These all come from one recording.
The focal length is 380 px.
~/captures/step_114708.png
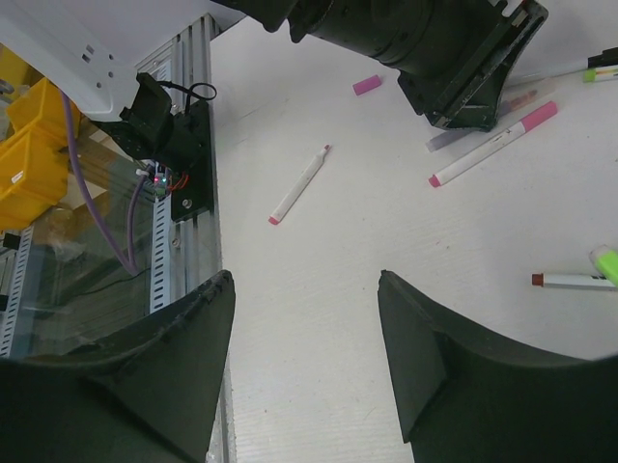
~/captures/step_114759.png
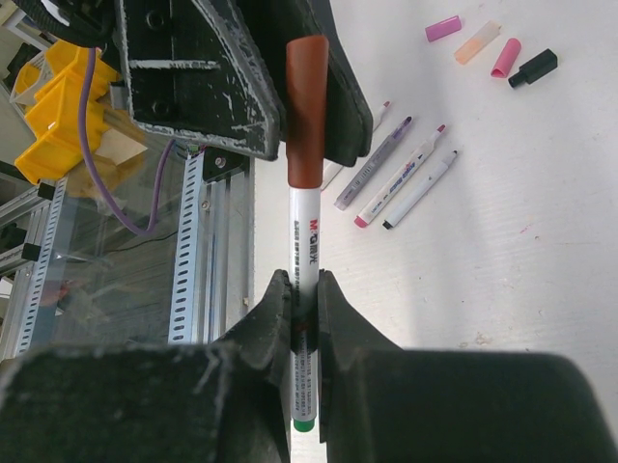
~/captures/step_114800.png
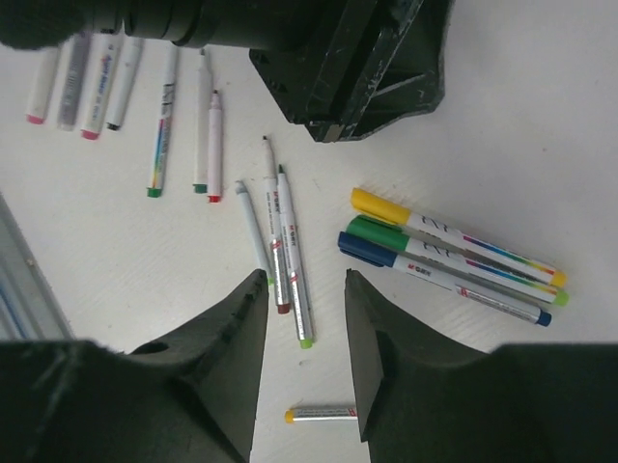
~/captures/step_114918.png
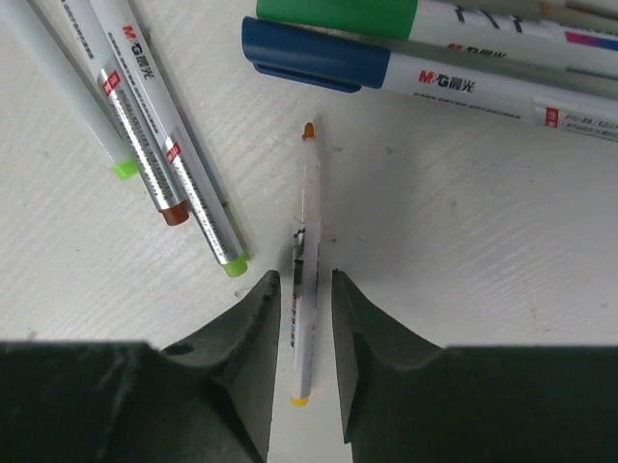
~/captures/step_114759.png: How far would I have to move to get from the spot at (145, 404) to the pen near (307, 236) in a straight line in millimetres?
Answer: approximately 90 mm
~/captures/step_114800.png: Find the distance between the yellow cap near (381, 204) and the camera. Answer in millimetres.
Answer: approximately 251 mm
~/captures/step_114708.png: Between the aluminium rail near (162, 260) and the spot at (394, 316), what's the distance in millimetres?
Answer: approximately 459 mm
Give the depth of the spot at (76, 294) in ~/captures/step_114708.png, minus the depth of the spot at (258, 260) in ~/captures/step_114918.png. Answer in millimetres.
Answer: 445 mm
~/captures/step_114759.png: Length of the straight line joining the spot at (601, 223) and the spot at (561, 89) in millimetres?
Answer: approximately 110 mm
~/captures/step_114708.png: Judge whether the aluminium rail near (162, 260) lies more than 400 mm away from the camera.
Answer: yes
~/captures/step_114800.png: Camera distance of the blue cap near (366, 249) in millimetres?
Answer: approximately 255 mm
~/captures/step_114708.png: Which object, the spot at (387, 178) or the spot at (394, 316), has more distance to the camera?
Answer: the spot at (387, 178)
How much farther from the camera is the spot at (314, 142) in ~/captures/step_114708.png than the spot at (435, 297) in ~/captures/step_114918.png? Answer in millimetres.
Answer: 305 mm
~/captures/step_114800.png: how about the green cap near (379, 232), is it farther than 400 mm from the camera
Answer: no
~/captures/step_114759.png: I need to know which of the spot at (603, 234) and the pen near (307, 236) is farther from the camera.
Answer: the spot at (603, 234)
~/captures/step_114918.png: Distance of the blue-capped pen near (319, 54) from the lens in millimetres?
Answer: approximately 103 mm
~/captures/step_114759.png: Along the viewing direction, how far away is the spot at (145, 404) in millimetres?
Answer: approximately 31 mm
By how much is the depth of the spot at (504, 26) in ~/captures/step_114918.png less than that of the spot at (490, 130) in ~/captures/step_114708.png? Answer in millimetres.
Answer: 254 mm
